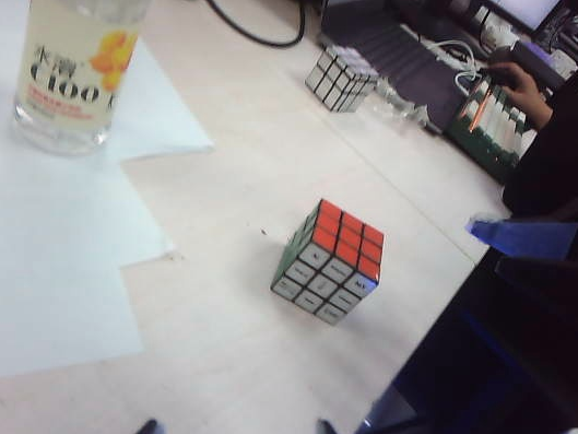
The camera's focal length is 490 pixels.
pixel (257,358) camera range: 314 mm
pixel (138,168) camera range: 378 mm
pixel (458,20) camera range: 1458 mm
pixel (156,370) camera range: 275 mm
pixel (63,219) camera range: 312 mm
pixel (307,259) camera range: 335 mm
